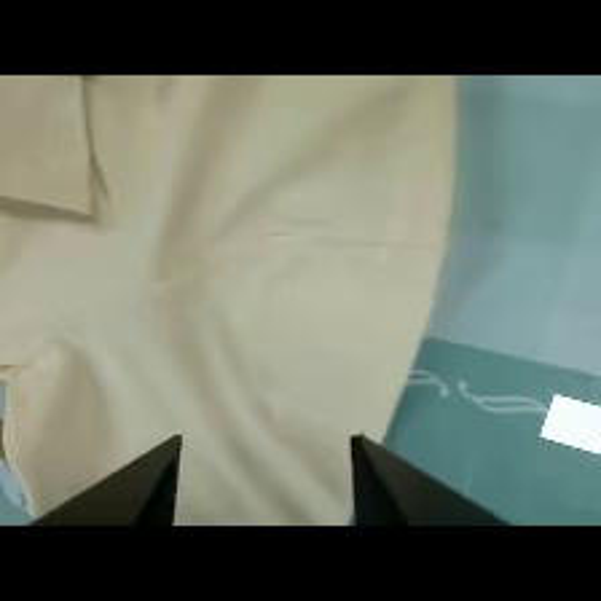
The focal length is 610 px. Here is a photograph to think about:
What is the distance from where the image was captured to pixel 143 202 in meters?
0.234

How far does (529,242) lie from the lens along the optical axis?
7.40 inches

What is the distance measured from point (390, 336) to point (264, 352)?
5.5 centimetres

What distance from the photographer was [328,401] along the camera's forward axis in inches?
9.98

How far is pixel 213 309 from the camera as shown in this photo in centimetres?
25.2

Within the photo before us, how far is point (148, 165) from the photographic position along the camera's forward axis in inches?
8.82

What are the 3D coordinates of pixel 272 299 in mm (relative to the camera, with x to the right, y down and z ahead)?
(4, -13, 236)

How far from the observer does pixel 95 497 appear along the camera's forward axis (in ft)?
0.473

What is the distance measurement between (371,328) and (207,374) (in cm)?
8.3

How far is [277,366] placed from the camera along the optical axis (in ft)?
0.835

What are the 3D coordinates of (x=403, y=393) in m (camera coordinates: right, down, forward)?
(0.055, 0.023, 0.237)

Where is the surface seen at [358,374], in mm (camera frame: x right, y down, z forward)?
(38, 16, 240)

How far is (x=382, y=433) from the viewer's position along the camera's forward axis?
0.815 ft

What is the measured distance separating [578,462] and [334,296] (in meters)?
0.108

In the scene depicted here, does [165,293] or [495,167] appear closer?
[495,167]

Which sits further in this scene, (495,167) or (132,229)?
(132,229)

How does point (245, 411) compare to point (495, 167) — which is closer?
point (495, 167)

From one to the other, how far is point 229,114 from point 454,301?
0.322 ft

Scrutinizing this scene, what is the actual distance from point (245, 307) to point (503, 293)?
9.5 centimetres

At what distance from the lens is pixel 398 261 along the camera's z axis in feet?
0.679

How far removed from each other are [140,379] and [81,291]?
50 millimetres
